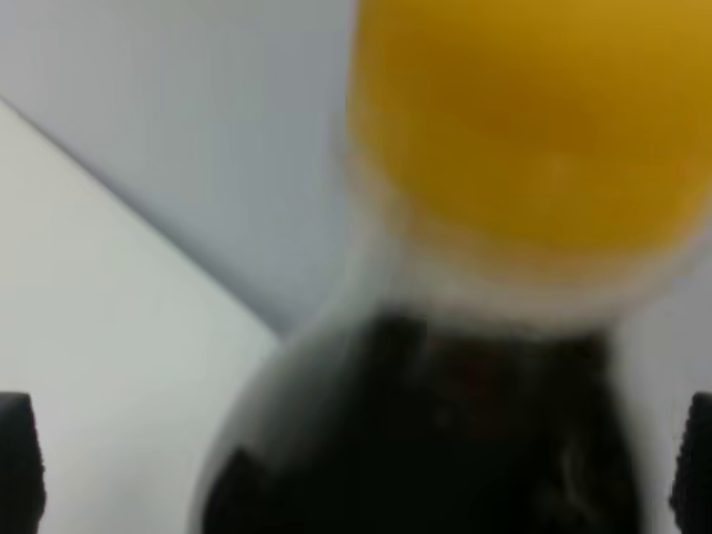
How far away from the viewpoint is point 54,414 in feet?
1.022

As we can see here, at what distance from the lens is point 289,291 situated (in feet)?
1.125

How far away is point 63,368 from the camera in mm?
328

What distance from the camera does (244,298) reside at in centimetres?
36.6

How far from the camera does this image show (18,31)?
414 mm

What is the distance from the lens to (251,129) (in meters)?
0.303

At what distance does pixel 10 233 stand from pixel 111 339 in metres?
0.091

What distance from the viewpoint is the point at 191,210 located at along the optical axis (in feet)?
1.210

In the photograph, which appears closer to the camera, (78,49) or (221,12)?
(221,12)

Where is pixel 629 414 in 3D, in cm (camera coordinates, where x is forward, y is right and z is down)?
(24.8, 8.6, 4.6)

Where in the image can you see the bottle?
(497, 331)

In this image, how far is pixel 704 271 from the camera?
208 mm

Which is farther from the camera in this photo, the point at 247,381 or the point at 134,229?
the point at 134,229

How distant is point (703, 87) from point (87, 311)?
27.1cm

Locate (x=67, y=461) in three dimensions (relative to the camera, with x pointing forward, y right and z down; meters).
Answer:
(0.296, -0.109, 0.074)

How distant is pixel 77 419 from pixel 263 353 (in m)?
0.080

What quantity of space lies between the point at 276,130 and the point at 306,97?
2.6 cm

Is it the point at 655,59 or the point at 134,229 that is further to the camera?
the point at 134,229
